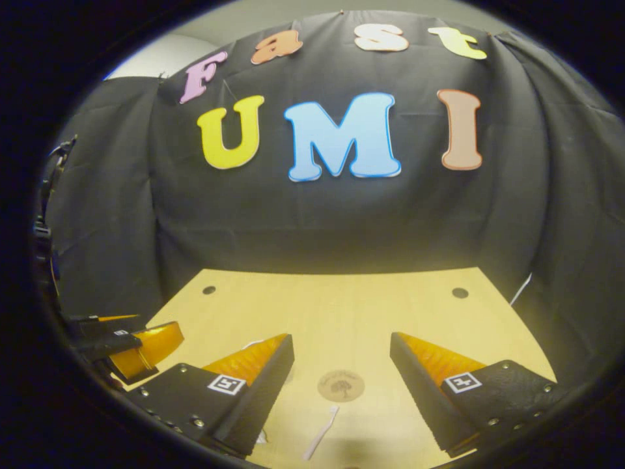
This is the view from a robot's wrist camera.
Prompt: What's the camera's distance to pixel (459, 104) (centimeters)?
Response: Around 40.4 cm.

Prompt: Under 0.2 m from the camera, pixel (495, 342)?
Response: No

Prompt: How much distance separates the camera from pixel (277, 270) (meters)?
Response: Roughly 0.835 m from the viewpoint.

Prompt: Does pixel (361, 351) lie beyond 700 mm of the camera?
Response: No

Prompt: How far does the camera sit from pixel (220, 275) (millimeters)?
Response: It's 845 mm away.

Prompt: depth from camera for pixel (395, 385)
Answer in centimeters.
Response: It's about 27.6 cm away.

